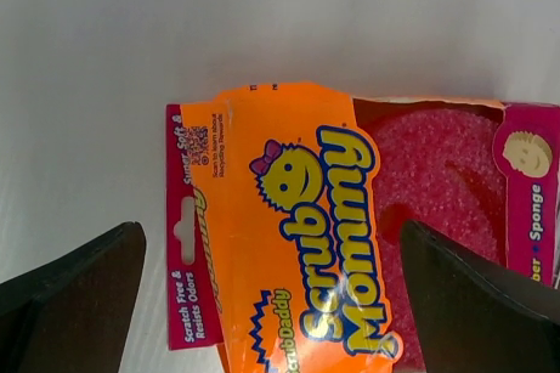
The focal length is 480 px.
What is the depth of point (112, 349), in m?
0.123
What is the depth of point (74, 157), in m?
0.176
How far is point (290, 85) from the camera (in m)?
0.162
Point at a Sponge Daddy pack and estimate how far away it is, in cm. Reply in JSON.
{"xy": [289, 177], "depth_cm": 16.0}
